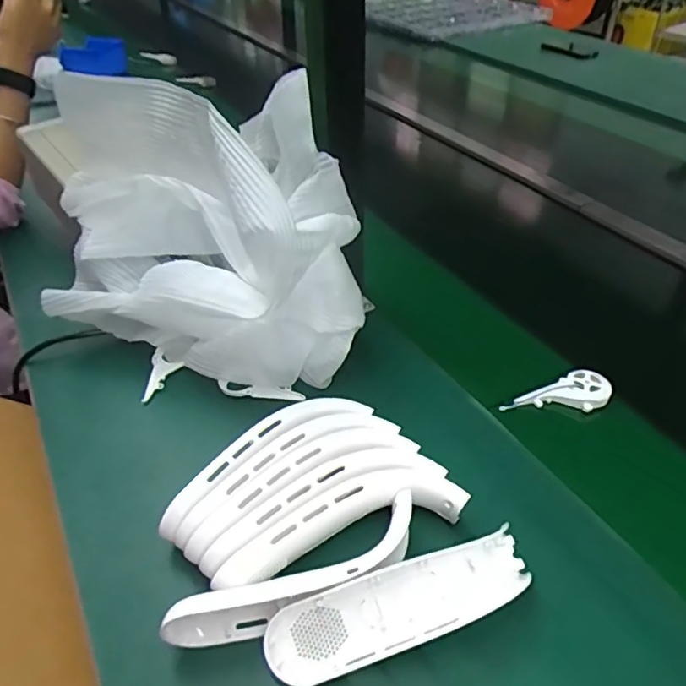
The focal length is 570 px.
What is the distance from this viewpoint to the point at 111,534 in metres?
0.50

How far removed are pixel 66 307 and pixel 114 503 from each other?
0.22m

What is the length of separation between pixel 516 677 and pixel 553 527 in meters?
0.12

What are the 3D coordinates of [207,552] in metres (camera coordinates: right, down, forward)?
(-0.099, 0.154, 0.417)

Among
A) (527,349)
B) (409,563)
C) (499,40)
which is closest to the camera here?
(409,563)

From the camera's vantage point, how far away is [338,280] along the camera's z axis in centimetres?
56.6

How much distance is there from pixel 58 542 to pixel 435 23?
5.606 feet

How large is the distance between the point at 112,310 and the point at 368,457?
1.062 feet

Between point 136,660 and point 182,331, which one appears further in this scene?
point 182,331

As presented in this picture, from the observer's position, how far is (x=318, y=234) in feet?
1.69

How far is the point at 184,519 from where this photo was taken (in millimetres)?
434

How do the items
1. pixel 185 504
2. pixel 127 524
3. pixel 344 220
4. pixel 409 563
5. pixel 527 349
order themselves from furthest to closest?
pixel 527 349
pixel 344 220
pixel 127 524
pixel 185 504
pixel 409 563

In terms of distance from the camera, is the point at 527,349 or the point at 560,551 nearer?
the point at 560,551

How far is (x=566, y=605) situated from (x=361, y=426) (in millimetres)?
209

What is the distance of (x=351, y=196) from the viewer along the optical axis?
0.60 meters

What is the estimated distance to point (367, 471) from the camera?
1.503 ft

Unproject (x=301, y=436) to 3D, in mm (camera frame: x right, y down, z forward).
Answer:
(-36, 80, 486)

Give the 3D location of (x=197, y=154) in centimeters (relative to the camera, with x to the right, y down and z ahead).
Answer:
(-16.1, -20.9, 62.8)

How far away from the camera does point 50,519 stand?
0.52m

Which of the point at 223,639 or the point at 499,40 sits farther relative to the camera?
the point at 499,40

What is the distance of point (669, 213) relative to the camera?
4.384ft

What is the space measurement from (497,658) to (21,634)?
1.122 ft

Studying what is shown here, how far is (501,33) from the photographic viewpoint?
158.1cm
